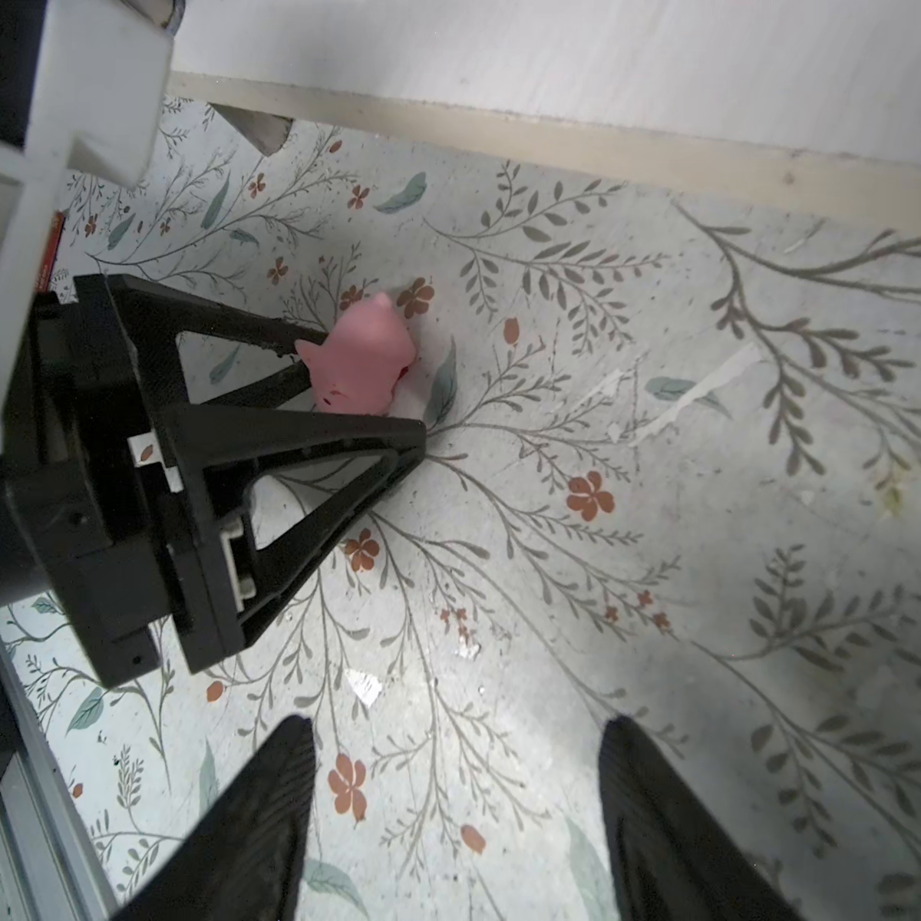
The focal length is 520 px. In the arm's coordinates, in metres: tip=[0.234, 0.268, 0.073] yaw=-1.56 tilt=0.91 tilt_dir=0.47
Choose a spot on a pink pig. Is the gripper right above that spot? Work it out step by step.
Pink pig: pixel (364, 356)
Where the gripper would land: (563, 702)
Offset right in the image ≈ -0.058 m
Offset up in the image ≈ 0.107 m
Image right, in the arm's axes = (cos(yaw), sin(yaw)) = (cos(-1.56), sin(-1.56)) = (0.011, -1.000)
Image up, in the arm's axes = (-sin(yaw), cos(yaw)) = (1.000, 0.011)
Move = offset right × image right + offset up × image up = -0.058 × (0.011, -1.000) + 0.107 × (1.000, 0.011) = (0.106, 0.059) m
Target = tip + move = (0.234, 0.268) + (0.106, 0.059) = (0.340, 0.327) m
Length of the move = √(0.106² + 0.059²) = 0.121 m
Lined up (within 0.02 m)? 0.121 ≥ 0.02, so no
